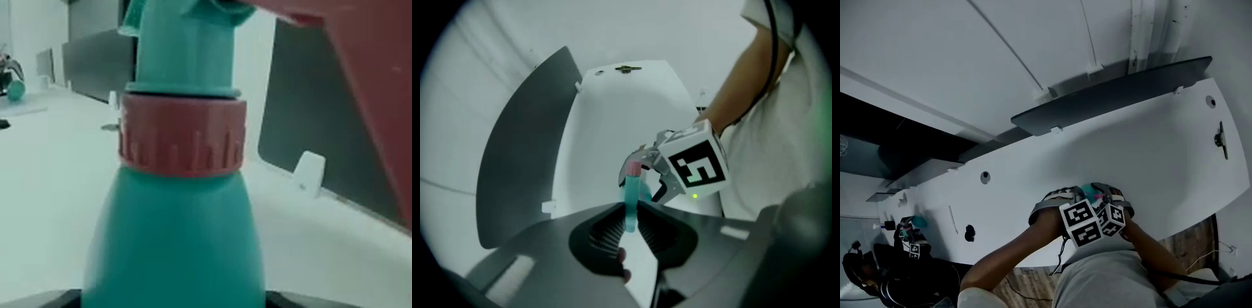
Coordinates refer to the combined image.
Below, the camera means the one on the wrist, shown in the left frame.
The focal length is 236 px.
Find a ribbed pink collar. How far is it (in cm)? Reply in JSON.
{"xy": [183, 135], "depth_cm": 6.5}
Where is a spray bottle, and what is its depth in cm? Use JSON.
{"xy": [172, 286], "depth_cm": 6.7}
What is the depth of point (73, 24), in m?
2.000
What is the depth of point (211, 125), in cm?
6.6
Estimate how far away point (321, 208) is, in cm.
27.3
